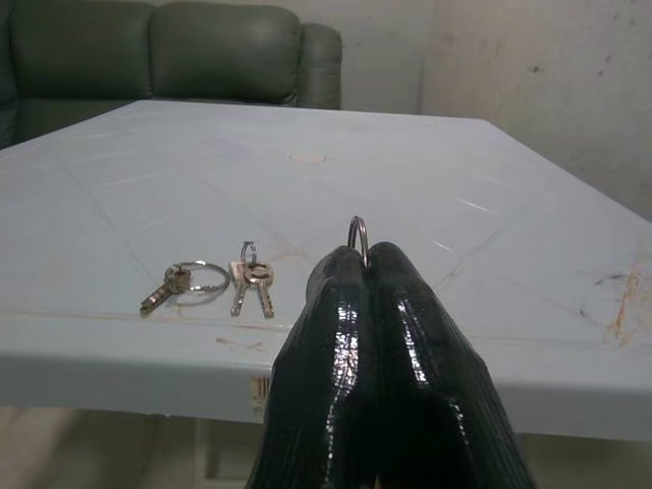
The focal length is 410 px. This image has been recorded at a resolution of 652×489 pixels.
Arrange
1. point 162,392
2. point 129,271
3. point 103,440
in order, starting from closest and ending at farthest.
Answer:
point 162,392
point 129,271
point 103,440

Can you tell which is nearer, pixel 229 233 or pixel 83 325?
pixel 83 325

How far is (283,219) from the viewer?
1.235ft

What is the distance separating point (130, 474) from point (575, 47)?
122.8cm

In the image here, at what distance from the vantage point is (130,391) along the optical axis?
222 mm

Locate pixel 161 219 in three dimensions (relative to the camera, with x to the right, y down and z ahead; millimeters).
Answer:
(-145, -17, 361)

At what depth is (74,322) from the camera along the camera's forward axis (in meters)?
0.23

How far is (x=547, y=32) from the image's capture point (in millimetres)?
846

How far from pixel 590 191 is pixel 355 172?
30.0 centimetres

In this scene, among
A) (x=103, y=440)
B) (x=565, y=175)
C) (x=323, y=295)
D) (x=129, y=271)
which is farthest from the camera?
(x=103, y=440)

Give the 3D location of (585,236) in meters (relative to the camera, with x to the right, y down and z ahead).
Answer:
(0.246, -0.002, 0.388)

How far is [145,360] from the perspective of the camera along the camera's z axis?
0.22 meters

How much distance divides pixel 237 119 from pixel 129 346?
63.6 cm

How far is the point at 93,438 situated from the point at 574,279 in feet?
3.35

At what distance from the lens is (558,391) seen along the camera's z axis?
0.21m

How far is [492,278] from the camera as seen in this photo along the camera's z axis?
30.6 centimetres

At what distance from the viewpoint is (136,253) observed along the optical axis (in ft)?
1.00

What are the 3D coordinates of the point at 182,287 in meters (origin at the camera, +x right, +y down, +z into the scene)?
(-0.094, 0.032, 0.270)

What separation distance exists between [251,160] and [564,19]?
71.1 cm

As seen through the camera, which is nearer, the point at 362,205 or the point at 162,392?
the point at 162,392

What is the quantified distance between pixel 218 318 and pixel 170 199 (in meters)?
0.20

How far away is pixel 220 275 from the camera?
28.6 centimetres
